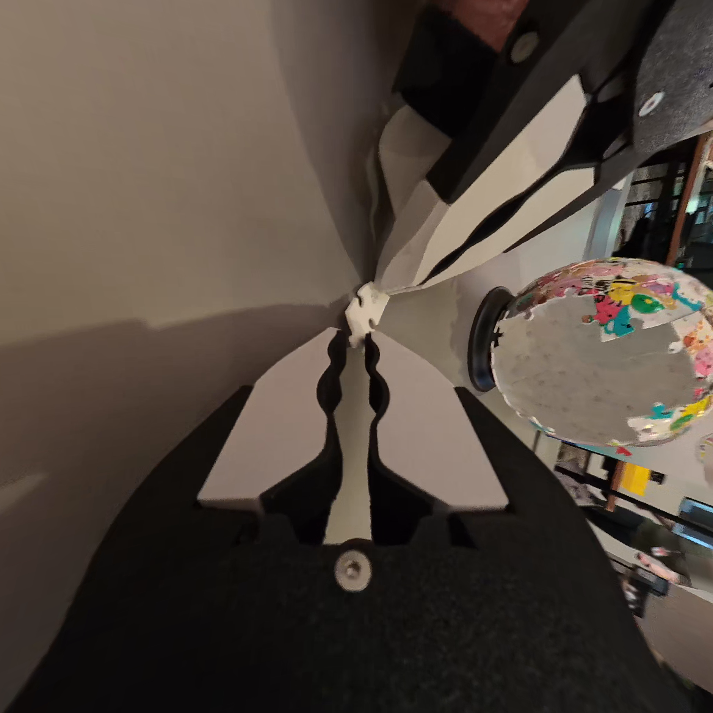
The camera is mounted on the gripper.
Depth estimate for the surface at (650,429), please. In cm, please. 17.1 cm
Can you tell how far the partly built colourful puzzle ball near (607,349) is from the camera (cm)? 16.6 cm
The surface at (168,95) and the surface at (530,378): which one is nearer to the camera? the surface at (168,95)
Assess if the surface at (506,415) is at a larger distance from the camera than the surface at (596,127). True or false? true
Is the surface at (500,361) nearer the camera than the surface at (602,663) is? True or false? false
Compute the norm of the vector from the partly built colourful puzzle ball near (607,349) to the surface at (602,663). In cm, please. 16.9 cm
